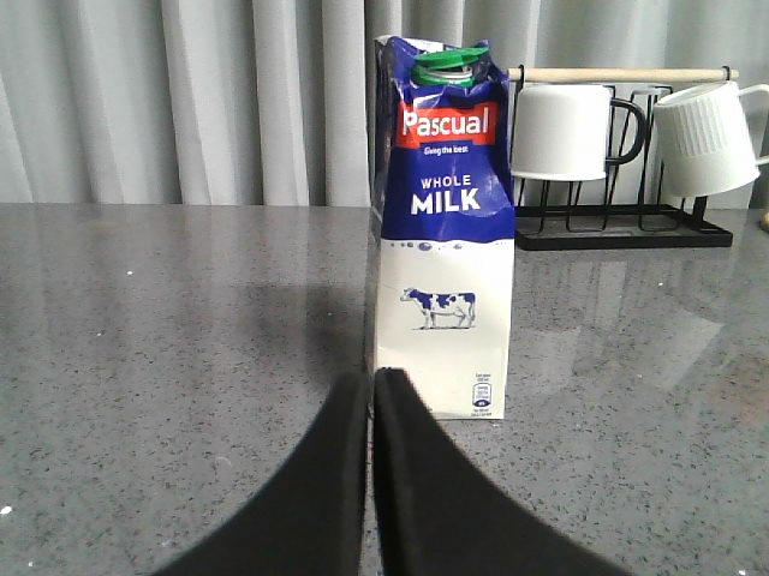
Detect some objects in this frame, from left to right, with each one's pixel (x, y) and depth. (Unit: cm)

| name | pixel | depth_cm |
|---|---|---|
| blue white milk carton | [443, 257] | 28.0 |
| black metal rack | [552, 216] | 70.9 |
| white mug | [560, 132] | 55.2 |
| white mug | [705, 145] | 56.8 |

